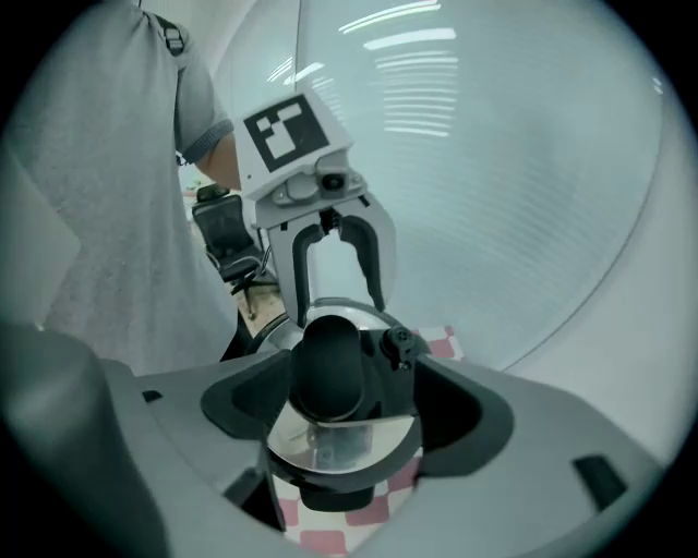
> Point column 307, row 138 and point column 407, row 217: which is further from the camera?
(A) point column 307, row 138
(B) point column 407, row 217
(B)
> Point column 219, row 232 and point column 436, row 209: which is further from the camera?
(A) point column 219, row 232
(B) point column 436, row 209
(A)
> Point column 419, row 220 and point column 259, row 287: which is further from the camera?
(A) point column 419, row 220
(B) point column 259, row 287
(B)
